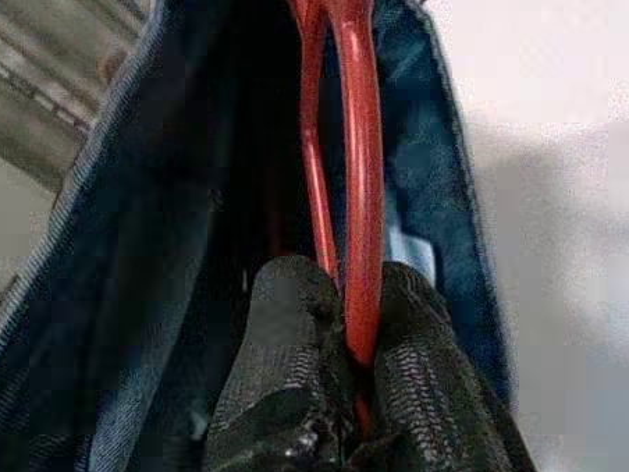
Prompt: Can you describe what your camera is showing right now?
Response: Two dark, textured gripper fingers are closed around a curved, shiny red object, with blue denim fabric spread open around it and a pale surface to the right.

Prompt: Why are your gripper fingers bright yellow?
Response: They aren't yellow; they're dark, nearly black.

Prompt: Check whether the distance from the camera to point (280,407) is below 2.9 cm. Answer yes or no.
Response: no

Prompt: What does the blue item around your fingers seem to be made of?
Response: Denim fabric.

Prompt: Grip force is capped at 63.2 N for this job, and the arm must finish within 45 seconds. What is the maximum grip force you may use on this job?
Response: My grip force is capped at 63.2 N.

